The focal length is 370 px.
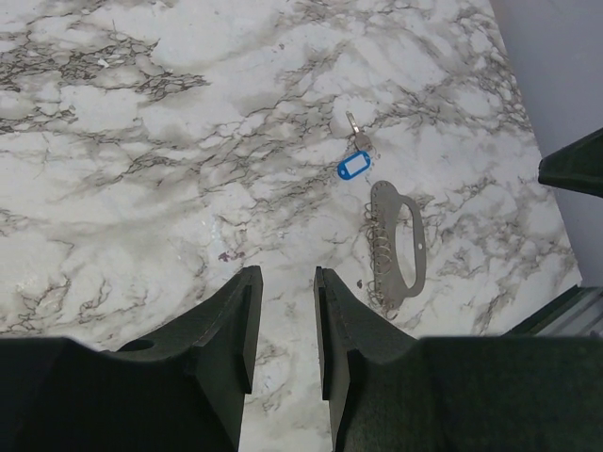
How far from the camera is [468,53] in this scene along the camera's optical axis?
581 millimetres

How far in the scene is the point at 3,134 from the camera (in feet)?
0.890

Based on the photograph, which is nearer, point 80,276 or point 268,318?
point 80,276

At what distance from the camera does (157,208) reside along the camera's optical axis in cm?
31.5

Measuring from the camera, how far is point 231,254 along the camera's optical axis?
0.339m

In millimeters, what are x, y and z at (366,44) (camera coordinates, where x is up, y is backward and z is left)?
(240, -473, -79)

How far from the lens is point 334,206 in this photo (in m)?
0.403

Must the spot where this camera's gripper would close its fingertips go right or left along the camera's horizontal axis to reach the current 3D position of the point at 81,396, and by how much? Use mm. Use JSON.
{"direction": "left", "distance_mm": 18}

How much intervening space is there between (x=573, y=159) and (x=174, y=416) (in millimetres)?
224

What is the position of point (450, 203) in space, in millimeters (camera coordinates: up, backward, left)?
(36, -497, -197)

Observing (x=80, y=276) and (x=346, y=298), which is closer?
(x=346, y=298)

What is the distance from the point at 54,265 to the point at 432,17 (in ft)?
1.927

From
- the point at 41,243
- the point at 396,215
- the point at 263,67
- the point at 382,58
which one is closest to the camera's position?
the point at 41,243

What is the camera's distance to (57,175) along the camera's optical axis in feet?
0.931

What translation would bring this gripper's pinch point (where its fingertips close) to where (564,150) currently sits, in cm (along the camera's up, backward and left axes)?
(6.2, -4.9, -14.8)

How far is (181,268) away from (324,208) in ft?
0.528

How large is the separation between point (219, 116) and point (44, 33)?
150mm

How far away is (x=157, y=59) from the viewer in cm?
33.8

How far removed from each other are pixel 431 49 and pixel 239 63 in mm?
312

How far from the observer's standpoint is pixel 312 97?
415 millimetres

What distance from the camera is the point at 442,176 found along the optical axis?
0.498 metres

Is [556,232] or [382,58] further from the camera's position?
[556,232]

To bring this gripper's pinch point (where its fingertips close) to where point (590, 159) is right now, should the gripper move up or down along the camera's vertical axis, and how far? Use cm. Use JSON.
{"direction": "up", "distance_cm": 5.6}

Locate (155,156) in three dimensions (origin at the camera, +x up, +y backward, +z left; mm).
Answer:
(65, -322, 130)

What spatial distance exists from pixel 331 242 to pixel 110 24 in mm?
289

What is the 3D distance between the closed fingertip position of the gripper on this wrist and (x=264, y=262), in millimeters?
207

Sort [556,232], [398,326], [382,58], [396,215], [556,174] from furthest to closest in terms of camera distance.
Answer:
[556,232], [382,58], [396,215], [398,326], [556,174]
